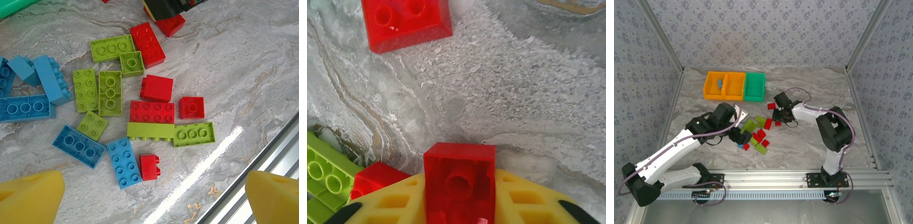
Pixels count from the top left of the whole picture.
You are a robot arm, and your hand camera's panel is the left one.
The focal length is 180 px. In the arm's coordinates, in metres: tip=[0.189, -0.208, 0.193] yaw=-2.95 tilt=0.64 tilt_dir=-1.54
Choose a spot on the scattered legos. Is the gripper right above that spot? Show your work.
Scattered legos: pixel (152, 111)
Spot straight below the gripper: (141, 160)
Gap right in the image ≈ 0.015 m
Gap up in the image ≈ 0.066 m
Image right, in the arm's axes = (cos(yaw), sin(yaw)) = (cos(-2.95), sin(-2.95)) = (-0.982, -0.190)
Image up, in the arm's axes = (-sin(yaw), cos(yaw)) = (0.190, -0.982)
Move = gap right × image right + gap up × image up = 0.015 × (-0.982, -0.190) + 0.066 × (0.190, -0.982) = (-0.002, -0.068) m
Target = tip + move = (0.189, -0.208) + (-0.002, -0.068) = (0.187, -0.276) m
Length of the move = √((-0.002)² + (-0.068)²) = 0.068 m
Lined up (within 0.02 m)? 0.068 ≥ 0.02, so no
